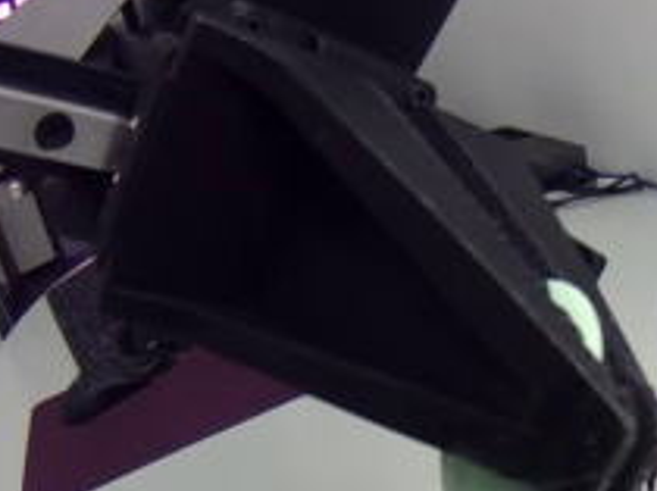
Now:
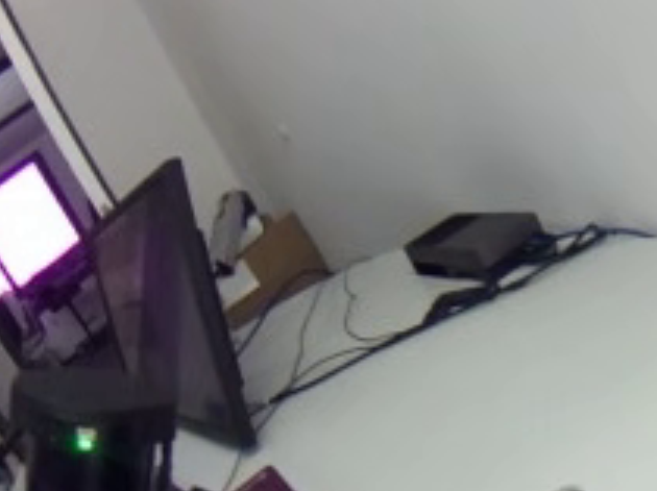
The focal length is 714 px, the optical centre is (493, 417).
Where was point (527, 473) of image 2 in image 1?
hidden
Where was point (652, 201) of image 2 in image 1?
out of view
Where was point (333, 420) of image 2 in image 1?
hidden
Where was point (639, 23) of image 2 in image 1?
out of view
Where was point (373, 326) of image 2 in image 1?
hidden
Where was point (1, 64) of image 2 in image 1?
out of view
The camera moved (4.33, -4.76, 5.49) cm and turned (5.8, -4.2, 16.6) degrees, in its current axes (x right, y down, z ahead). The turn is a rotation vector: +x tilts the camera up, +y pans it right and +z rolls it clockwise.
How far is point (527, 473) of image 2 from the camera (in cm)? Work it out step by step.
Same point in image 1: hidden, so can't triangulate
Estimated depth ≈ 59.7 cm
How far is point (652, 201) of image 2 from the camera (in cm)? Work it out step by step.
Same point in image 1: out of view, so can't triangulate
Estimated depth ≈ 86.3 cm
